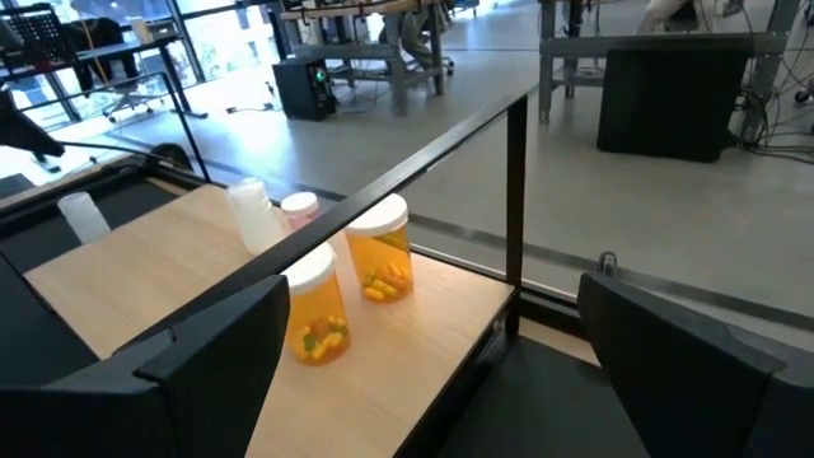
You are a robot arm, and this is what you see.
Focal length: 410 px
> Along the gripper's forward direction, how far do the fingertips have left to the cap at pixel (383, 218)? Report lengths in cm. Round it.
15
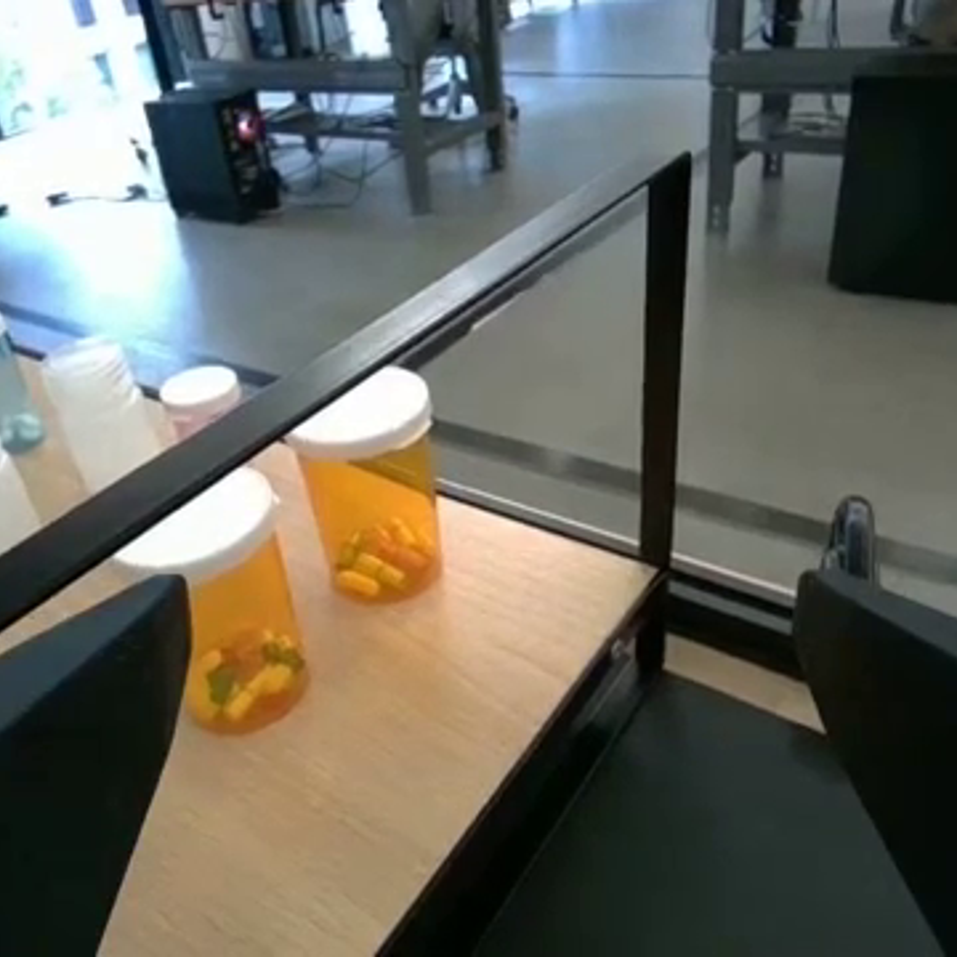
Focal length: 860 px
> Along the gripper's forward direction, how far do the fingertips have left to the cap at pixel (373, 421)? Report lengths in cm. Round it.
15
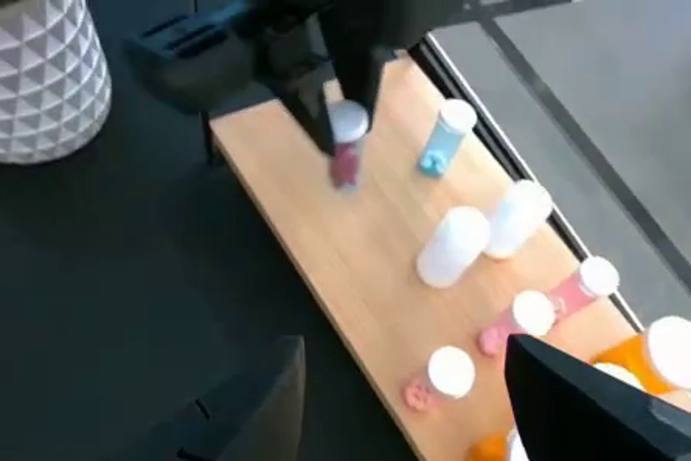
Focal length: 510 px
> Along the gripper's forward direction, how far do the fingertips have left to the cap at pixel (677, 346)? Report lengths in cm. Round it.
18
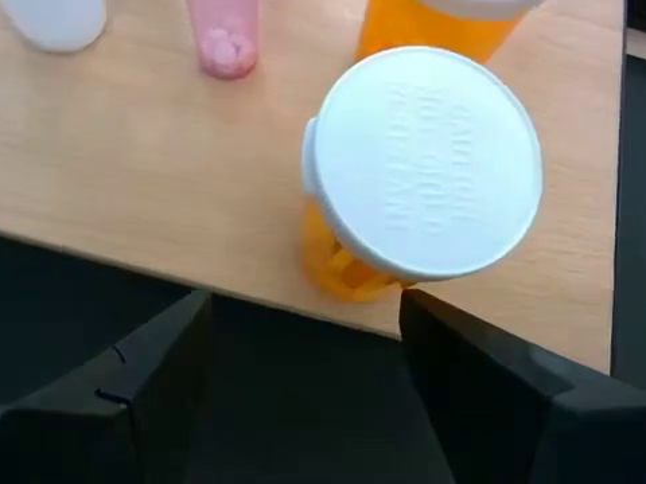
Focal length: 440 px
> Along the gripper's forward direction, how far do the fingertips have left to the small white-capped bottle at pixel (59, 24)? Report lengths in cm. Round it.
7
